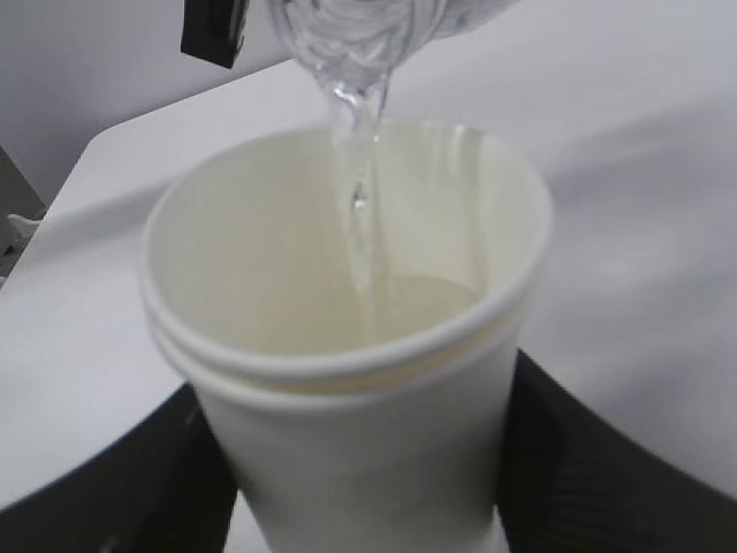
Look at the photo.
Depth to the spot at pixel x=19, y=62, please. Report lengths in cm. 64.3
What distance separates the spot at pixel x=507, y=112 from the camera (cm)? 39.8
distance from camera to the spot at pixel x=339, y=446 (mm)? 74
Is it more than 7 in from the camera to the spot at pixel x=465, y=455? No
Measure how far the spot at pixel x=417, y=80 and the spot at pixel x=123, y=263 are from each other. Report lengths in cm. 29.1
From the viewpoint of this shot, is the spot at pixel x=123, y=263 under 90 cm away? Yes
